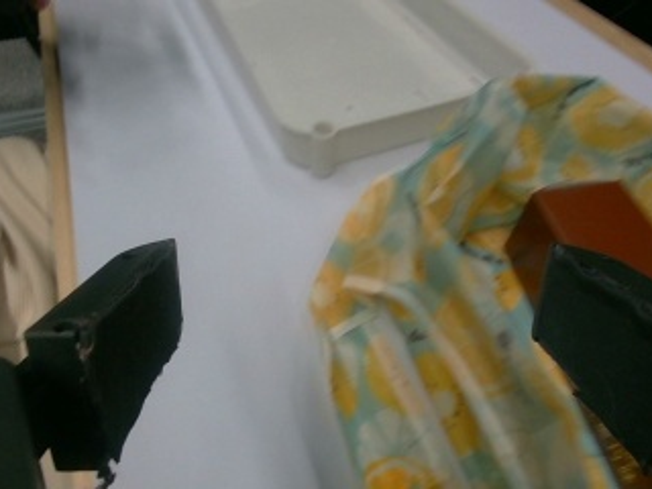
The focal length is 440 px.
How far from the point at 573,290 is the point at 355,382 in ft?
0.481

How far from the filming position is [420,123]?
31.4 cm

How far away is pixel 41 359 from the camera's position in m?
0.061

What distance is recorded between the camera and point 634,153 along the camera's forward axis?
26.3cm

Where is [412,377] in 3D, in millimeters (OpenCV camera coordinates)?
(41, 63, 209)

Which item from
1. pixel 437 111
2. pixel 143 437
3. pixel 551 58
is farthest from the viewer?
pixel 551 58

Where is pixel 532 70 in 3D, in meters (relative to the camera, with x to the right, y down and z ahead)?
(0.155, -0.131, 0.336)

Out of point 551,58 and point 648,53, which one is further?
point 648,53

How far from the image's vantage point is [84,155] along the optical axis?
0.311m

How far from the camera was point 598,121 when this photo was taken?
264mm

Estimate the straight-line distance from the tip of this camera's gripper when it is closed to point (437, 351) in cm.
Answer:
11.7

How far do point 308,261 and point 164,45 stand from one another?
0.272m

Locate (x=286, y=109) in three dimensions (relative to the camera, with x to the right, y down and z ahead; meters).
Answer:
(-0.032, -0.107, 0.350)

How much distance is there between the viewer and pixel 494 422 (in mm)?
191

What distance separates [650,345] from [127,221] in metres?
0.275

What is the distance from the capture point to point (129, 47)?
0.395 metres

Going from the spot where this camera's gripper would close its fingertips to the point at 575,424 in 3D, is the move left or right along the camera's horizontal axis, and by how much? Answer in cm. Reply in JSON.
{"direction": "right", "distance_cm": 7.2}

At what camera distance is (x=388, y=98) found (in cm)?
36.4

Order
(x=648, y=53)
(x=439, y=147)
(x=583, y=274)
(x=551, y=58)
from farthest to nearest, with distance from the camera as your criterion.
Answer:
(x=648, y=53) → (x=551, y=58) → (x=439, y=147) → (x=583, y=274)

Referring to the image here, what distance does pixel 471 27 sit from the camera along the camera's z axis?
1.254ft

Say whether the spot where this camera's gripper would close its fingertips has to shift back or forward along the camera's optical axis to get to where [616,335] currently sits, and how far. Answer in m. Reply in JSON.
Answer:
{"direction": "back", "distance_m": 0.040}

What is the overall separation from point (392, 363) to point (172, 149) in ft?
0.715

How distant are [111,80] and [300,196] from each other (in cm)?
20.7

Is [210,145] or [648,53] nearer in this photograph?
[210,145]

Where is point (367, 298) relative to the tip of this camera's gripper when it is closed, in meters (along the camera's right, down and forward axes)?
(0.016, 0.022, 0.118)

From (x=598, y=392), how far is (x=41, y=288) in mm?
307

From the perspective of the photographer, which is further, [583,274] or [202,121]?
[202,121]
